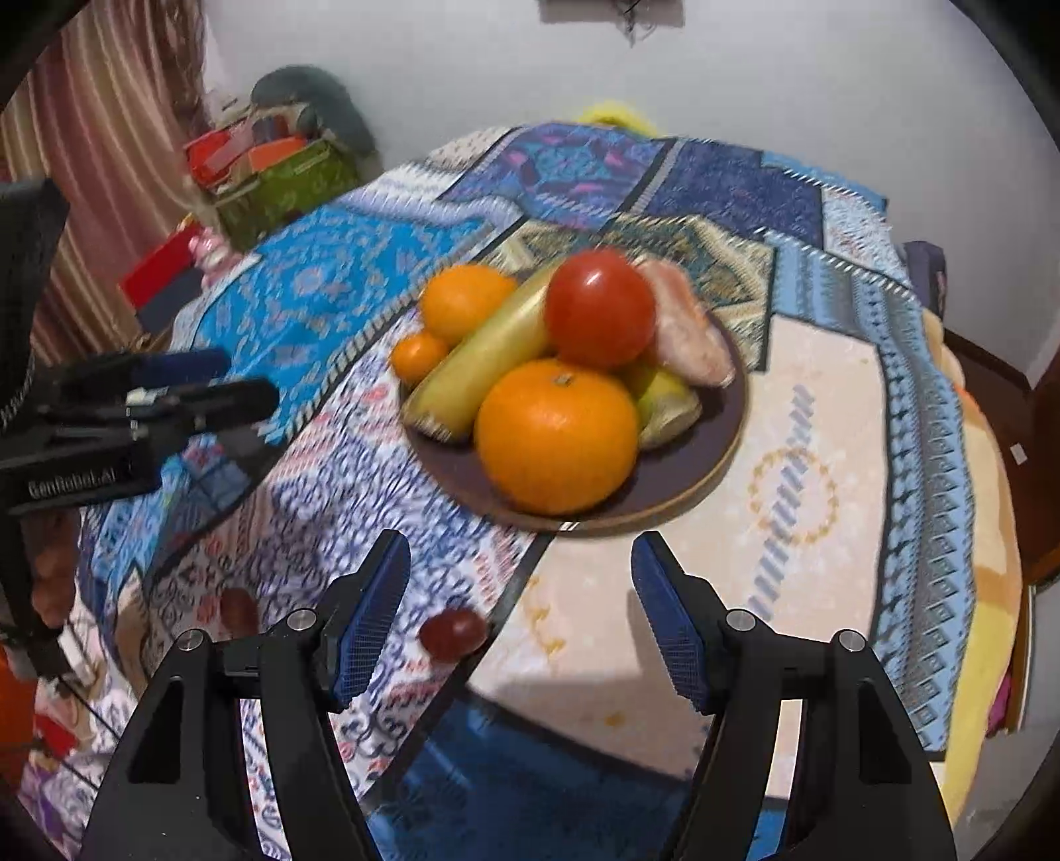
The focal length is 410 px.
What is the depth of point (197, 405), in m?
0.112
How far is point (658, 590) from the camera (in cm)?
9.1
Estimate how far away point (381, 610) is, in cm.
8.4
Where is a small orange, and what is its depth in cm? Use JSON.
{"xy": [557, 426], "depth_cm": 14.7}
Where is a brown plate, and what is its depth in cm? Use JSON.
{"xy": [671, 476], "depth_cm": 17.4}
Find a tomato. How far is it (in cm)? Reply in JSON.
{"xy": [597, 300], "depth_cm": 14.2}
